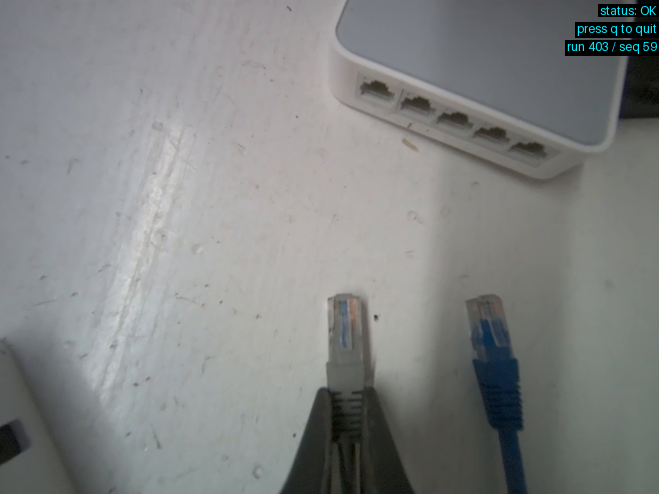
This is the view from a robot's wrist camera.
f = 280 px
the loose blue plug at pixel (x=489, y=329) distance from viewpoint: 10.2 centimetres
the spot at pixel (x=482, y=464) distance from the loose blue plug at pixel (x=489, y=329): 4.8 centimetres
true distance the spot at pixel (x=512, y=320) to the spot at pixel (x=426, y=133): 8.0 centimetres
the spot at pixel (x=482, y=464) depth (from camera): 10.3 centimetres
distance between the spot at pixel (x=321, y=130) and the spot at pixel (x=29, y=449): 12.9 centimetres
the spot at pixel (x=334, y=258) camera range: 10.6 centimetres
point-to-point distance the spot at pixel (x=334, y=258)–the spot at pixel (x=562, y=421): 11.2 centimetres
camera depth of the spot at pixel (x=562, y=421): 10.8 centimetres
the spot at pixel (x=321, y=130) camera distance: 11.1 centimetres
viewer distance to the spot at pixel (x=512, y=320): 11.0 centimetres
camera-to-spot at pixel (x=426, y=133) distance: 11.0 centimetres
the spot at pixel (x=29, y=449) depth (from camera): 8.4 centimetres
